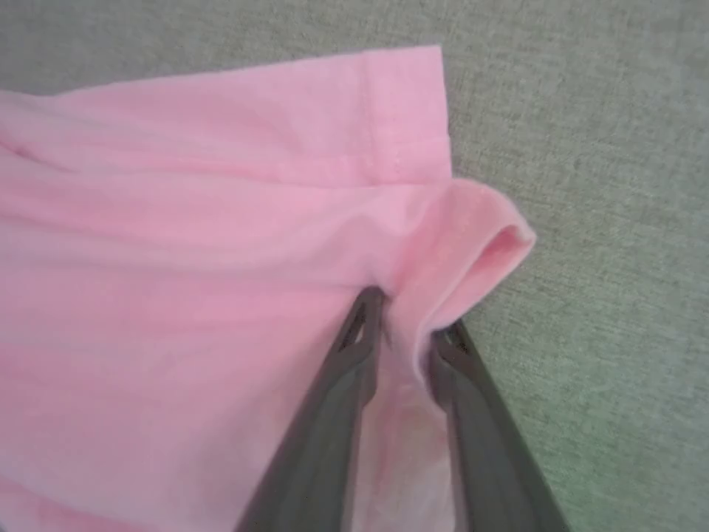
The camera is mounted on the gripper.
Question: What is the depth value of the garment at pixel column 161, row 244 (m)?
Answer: roughly 0.101 m

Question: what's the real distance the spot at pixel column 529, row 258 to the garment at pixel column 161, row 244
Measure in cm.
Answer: roughly 9.6 cm

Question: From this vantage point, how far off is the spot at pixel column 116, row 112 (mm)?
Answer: roughly 106 mm

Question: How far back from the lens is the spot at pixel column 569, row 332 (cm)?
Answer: roughly 8.7 cm

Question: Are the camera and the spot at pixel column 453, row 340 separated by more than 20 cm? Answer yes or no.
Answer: no

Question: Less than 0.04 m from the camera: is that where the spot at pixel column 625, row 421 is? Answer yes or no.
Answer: no

